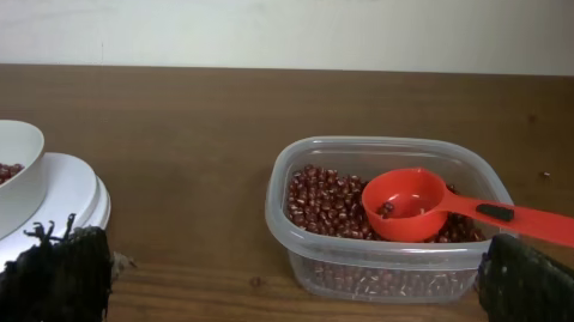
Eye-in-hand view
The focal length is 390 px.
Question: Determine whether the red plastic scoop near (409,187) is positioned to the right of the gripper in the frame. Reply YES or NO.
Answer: YES

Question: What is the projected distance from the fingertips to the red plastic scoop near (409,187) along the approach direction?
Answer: 16.9 cm

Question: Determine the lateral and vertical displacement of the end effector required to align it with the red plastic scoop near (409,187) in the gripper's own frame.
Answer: right 8.0 cm, down 10.4 cm

